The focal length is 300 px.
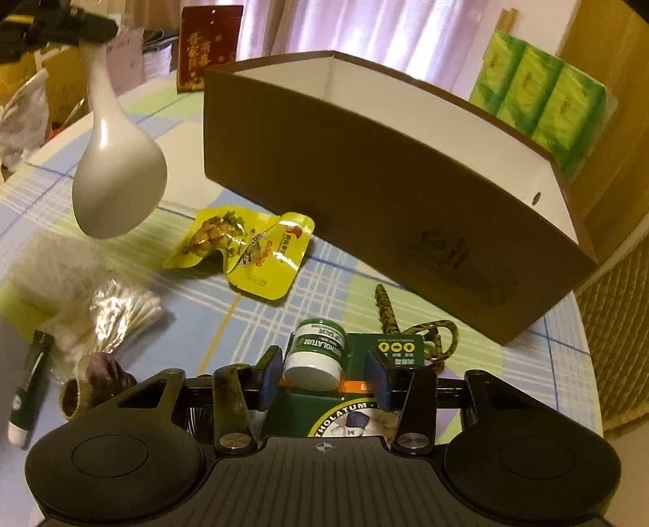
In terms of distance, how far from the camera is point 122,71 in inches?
31.78

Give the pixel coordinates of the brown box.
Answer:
[365, 193]

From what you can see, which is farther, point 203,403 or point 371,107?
point 371,107

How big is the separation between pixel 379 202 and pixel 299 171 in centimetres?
7.1

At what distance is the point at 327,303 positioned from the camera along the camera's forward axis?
0.23m

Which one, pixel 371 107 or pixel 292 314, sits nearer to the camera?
pixel 292 314

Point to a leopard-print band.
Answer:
(387,315)

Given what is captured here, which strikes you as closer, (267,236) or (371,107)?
(267,236)

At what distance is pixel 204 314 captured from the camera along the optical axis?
201mm

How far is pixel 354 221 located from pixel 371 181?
0.04 metres

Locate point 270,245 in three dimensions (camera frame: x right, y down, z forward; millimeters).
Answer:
(-42, -28, 239)

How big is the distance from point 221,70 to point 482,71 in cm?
49.2

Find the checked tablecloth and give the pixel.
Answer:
[202, 307]

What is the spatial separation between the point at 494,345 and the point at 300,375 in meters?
0.20

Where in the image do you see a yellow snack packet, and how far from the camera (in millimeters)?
(243,251), 230 millimeters

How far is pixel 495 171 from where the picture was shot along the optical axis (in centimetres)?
35.9

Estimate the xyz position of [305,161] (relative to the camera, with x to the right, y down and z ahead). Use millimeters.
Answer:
(-14, -94, 226)

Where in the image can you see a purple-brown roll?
[93, 382]

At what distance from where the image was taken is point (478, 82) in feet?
1.44

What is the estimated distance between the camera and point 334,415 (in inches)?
5.06

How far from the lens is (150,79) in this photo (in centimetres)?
103.5

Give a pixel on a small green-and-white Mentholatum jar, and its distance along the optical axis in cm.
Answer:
(314,356), 12.6 cm

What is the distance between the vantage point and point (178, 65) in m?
0.38
